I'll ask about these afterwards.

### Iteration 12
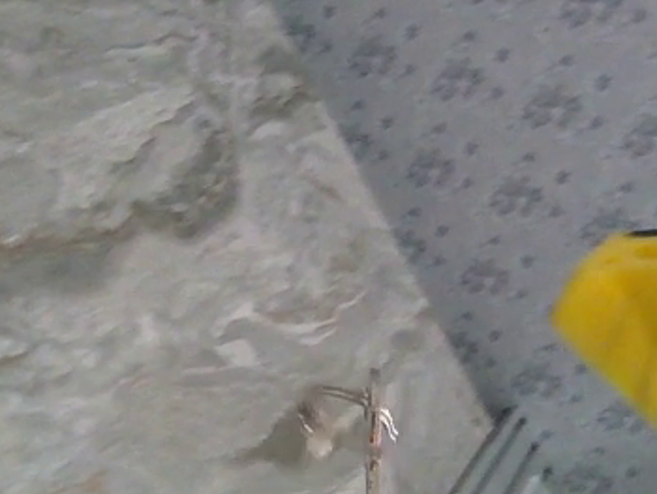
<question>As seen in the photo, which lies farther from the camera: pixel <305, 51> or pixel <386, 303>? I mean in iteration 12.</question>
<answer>pixel <305, 51></answer>
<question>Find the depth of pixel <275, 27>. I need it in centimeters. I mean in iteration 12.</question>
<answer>Roughly 65.2cm.</answer>

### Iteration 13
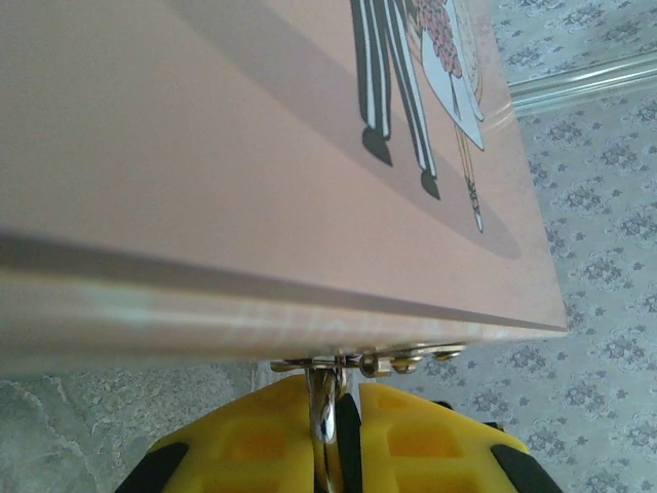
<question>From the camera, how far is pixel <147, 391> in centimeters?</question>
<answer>Pixel <147, 391> sits about 15.5cm away.</answer>
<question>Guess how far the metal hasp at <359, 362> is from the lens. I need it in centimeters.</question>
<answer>That's 7.6cm.</answer>
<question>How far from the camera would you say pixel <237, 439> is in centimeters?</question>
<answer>Roughly 6.4cm.</answer>
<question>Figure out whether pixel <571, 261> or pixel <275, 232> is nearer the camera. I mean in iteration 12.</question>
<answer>Pixel <275, 232> is closer to the camera.</answer>
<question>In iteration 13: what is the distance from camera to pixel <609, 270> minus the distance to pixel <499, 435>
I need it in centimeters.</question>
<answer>53.5cm.</answer>
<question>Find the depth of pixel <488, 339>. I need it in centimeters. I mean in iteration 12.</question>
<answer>72.3cm, roughly.</answer>
